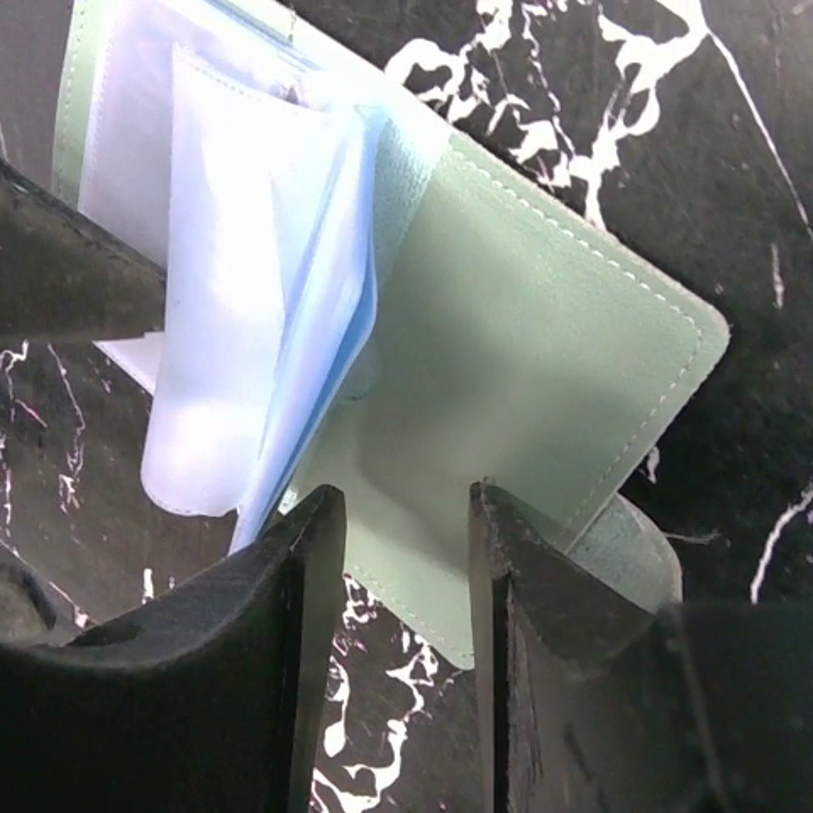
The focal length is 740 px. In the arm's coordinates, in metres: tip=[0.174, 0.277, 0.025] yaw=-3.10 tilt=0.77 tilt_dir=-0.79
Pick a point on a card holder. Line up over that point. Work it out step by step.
Card holder: at (547, 348)
Where the gripper would land: (436, 479)
Offset right in the picture ≈ 0.024 m
Offset up in the picture ≈ 0.032 m
Picture right, in the arm's axes = (cos(yaw), sin(yaw)) = (cos(-3.10), sin(-3.10)) = (-0.999, -0.042)
Picture up, in the arm's axes = (-sin(yaw), cos(yaw)) = (0.042, -0.999)
Move = offset right × picture right + offset up × picture up = 0.024 × (-0.999, -0.042) + 0.032 × (0.042, -0.999) = (-0.023, -0.033) m
Target = tip + move = (0.174, 0.277) + (-0.023, -0.033) = (0.151, 0.244) m
Length of the move = √((-0.023)² + (-0.033)²) = 0.040 m
Lined up to begin with (within 0.02 m)? 0.040 ≥ 0.02, so no
